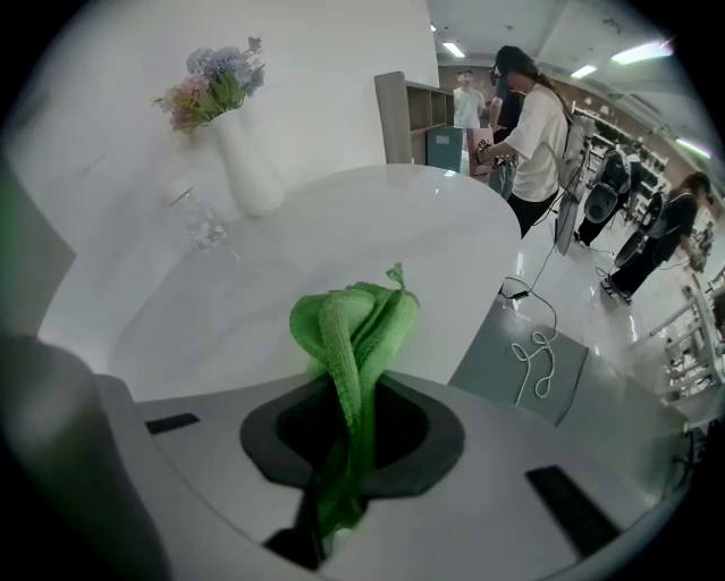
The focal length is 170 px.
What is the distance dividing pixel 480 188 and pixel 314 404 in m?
0.364

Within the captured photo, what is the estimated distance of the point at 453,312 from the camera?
0.430ft

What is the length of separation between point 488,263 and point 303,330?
17.9 centimetres

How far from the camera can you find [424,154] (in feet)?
3.312

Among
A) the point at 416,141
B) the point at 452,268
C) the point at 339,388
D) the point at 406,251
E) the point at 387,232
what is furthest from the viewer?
the point at 416,141

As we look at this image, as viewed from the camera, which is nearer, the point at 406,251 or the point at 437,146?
the point at 406,251

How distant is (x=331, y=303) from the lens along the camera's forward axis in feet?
0.322

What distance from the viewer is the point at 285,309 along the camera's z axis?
161 mm

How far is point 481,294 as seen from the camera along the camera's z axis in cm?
13.5

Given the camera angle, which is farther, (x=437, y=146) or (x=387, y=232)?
(x=437, y=146)

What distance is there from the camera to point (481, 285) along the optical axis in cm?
14.0

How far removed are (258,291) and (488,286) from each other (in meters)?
0.241

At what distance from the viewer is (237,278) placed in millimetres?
204

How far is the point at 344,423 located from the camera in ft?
0.262

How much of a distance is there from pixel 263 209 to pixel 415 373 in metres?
0.365

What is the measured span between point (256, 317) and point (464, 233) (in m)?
0.250

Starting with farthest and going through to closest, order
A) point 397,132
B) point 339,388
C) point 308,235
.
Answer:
point 397,132 → point 308,235 → point 339,388

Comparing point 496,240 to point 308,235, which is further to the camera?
point 308,235

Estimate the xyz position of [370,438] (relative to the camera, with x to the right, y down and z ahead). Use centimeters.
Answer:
(0.5, 8.1, 7.8)

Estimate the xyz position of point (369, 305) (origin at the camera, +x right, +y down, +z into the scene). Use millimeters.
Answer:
(4, 9, 104)

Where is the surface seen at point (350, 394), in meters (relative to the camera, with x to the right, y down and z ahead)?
(-0.006, 0.053, 0.080)

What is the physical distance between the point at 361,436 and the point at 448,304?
0.114 m

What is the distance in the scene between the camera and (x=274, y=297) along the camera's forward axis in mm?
172
